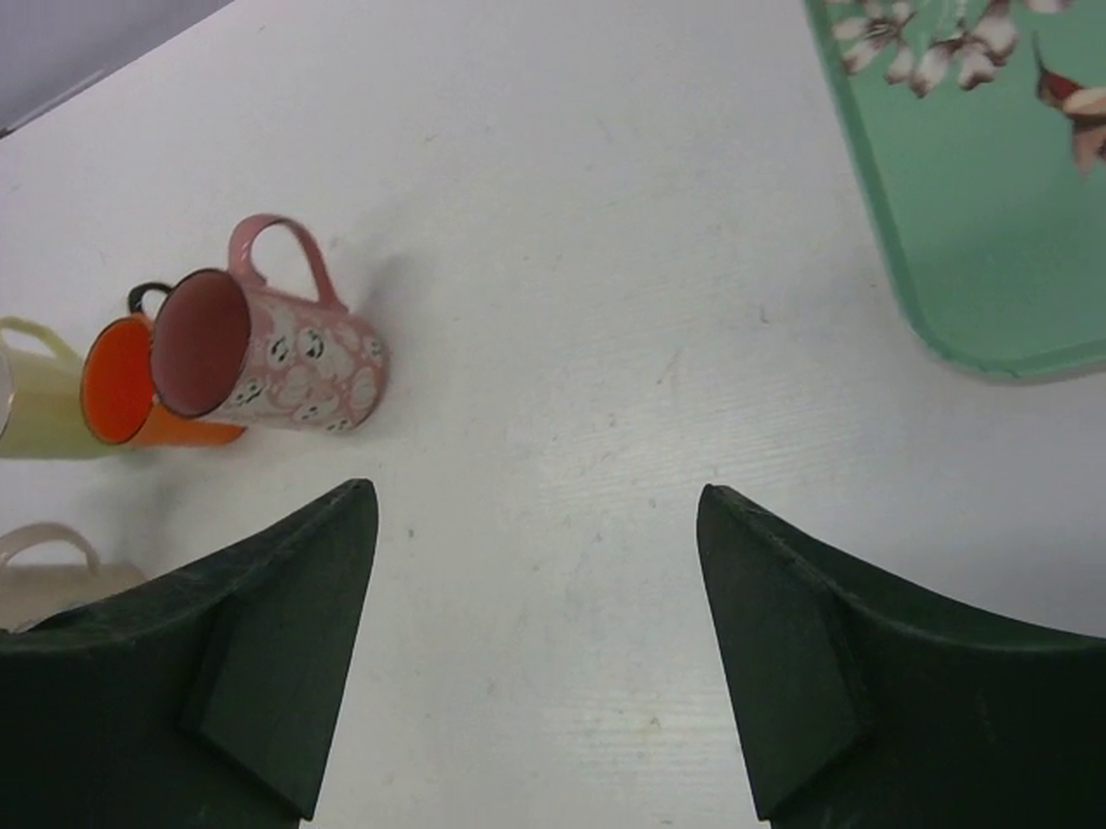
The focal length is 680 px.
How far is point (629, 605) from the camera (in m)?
0.377
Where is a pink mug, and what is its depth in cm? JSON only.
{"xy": [247, 353], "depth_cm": 36.7}
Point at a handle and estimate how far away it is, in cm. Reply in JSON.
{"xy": [239, 266], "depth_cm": 38.8}
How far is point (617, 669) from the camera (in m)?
0.376
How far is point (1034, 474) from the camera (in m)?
0.302
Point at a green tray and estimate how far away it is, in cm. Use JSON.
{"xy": [980, 163], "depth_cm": 32.3}
